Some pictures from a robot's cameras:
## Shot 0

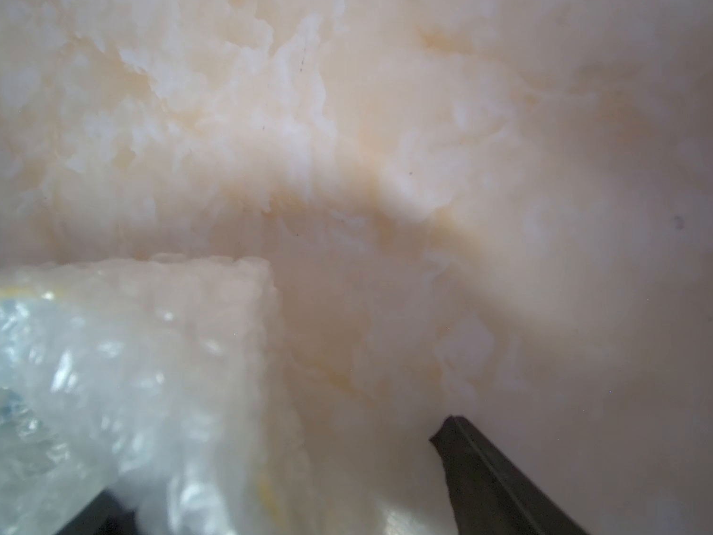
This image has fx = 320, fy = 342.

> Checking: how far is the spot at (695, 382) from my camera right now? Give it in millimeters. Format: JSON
{"estimate_mm": 97}
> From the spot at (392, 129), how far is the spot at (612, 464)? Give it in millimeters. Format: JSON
{"estimate_mm": 111}
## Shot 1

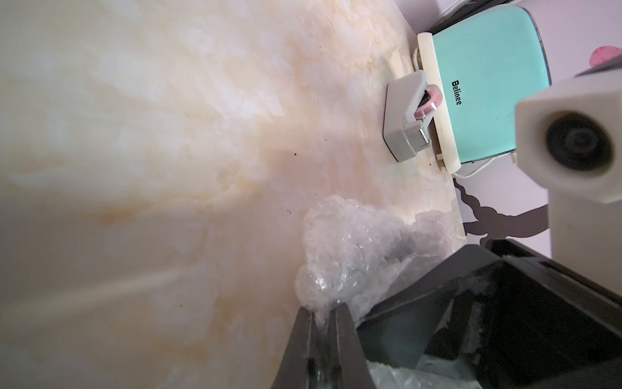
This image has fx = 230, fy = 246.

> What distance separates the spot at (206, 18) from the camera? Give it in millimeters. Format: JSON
{"estimate_mm": 125}
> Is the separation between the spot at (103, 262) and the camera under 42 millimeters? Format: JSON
{"estimate": false}
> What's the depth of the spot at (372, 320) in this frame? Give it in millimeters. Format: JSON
{"estimate_mm": 103}
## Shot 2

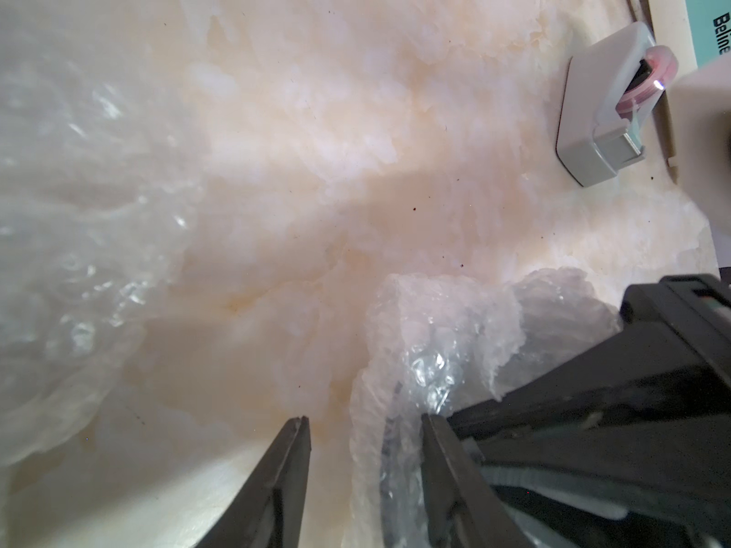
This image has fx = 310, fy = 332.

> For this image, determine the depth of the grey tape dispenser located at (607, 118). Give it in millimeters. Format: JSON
{"estimate_mm": 229}
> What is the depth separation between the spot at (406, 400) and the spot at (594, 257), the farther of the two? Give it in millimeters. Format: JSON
{"estimate_mm": 164}
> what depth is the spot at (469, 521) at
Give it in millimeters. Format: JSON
{"estimate_mm": 60}
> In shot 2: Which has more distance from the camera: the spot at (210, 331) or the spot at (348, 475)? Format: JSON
{"estimate": "spot at (348, 475)"}
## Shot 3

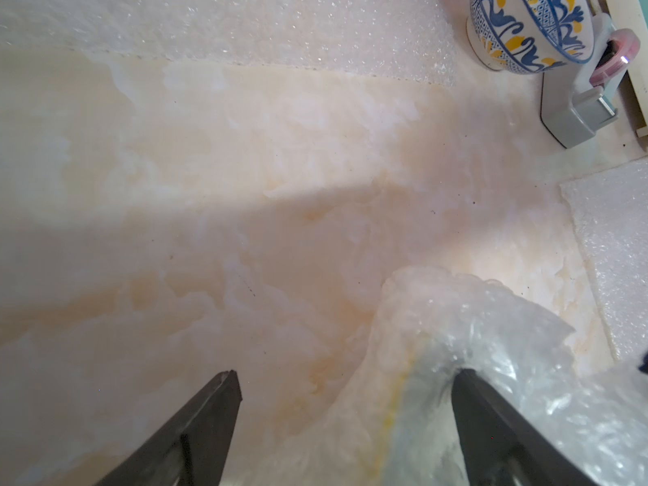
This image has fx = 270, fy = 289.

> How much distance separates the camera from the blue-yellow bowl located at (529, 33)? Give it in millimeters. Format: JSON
{"estimate_mm": 173}
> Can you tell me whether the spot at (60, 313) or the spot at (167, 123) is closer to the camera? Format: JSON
{"estimate": "spot at (60, 313)"}
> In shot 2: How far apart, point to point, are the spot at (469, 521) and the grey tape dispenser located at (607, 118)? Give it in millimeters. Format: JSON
{"estimate_mm": 280}
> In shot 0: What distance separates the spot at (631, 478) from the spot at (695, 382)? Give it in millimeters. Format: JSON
{"estimate_mm": 29}
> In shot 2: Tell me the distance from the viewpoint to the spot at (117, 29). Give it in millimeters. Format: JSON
{"estimate_mm": 105}
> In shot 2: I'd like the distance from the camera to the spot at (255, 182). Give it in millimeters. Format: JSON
{"estimate_mm": 125}
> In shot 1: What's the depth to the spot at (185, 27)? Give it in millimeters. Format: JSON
{"estimate_mm": 116}
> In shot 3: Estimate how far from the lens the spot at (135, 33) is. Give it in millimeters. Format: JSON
{"estimate_mm": 119}
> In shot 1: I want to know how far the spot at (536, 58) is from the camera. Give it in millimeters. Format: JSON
{"estimate_mm": 363}
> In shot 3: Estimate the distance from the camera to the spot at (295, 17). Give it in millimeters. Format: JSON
{"estimate_mm": 151}
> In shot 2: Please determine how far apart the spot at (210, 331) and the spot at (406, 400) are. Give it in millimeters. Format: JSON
{"estimate_mm": 74}
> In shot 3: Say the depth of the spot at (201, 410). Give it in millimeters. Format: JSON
{"estimate_mm": 76}
